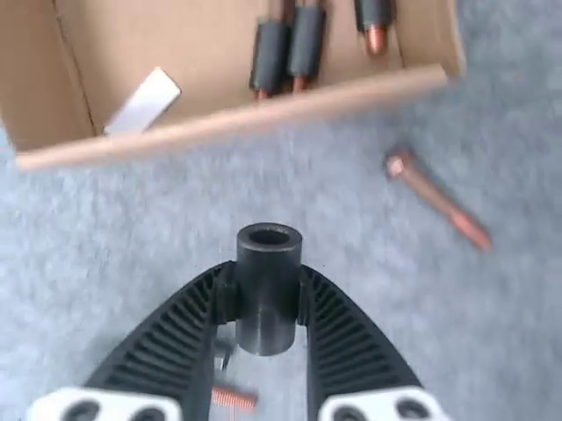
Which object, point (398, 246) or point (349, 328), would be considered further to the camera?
point (398, 246)

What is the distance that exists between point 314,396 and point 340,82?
17.7 cm

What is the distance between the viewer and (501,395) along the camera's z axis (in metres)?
0.235

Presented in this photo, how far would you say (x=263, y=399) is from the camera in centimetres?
25.1

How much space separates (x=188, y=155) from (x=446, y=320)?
180 mm

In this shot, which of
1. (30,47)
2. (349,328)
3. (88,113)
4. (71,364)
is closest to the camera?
(349,328)

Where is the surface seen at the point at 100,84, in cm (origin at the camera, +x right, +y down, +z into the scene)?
(-11.0, -7.3, 23.1)

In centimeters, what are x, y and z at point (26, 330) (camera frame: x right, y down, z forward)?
(-17.2, 7.9, 26.0)

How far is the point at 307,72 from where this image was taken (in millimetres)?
203

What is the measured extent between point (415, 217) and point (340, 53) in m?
0.100

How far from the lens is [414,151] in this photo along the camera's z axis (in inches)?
8.68

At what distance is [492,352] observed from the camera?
0.761 feet

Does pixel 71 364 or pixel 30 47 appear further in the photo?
pixel 71 364

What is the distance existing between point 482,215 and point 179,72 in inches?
7.43

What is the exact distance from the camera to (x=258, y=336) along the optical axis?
0.123 metres

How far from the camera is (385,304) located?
0.768ft

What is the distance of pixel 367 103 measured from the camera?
0.605 ft

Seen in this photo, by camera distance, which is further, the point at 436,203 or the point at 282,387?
the point at 282,387

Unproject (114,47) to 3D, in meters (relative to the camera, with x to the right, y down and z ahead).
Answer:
(-0.100, -0.093, 0.228)

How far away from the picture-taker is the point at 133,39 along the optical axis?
0.226 m

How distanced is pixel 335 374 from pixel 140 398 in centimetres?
4.0

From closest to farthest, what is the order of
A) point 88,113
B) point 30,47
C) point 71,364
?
1. point 30,47
2. point 88,113
3. point 71,364

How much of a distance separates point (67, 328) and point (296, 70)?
0.707 ft
